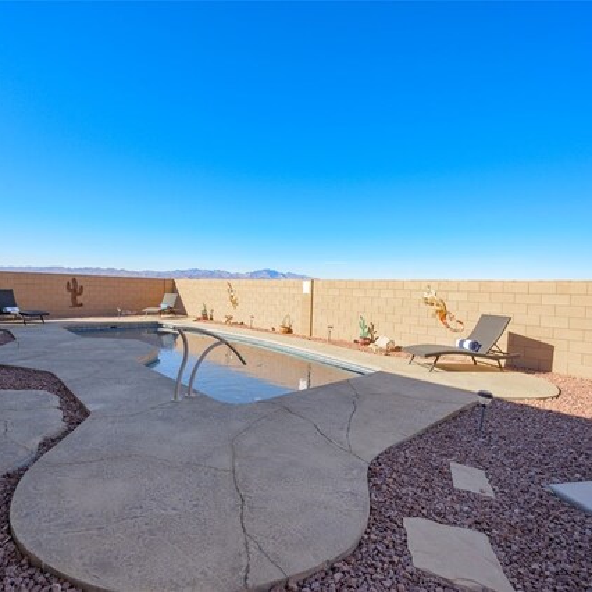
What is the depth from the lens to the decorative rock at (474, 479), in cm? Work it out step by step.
Edges: (450, 463), (493, 496)
True span parallel to the image plane ≈ 40.1 cm
Span in the image = √((493 − 450)² + (496 − 463)²) = 54 px
Focal length ≈ 360 px
Distance = focal length × true span ÷ span in the image = 360 × 40.1 ÷ 54 = 267.3 cm
